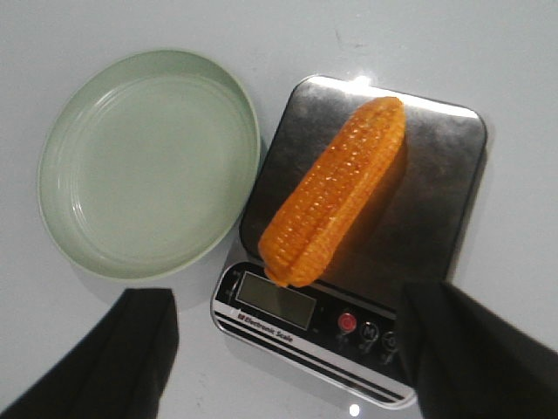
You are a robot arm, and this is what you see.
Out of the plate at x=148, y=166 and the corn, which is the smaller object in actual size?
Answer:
The corn
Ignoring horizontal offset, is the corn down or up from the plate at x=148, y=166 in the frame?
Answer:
Down
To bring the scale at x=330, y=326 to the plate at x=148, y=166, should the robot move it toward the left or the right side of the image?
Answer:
Left
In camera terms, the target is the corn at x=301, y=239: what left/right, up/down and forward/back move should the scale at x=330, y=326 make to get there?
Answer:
2.1 centimeters left, then 6.1 centimeters up, then 3.6 centimeters back
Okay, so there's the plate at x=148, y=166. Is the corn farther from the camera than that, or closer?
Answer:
Closer
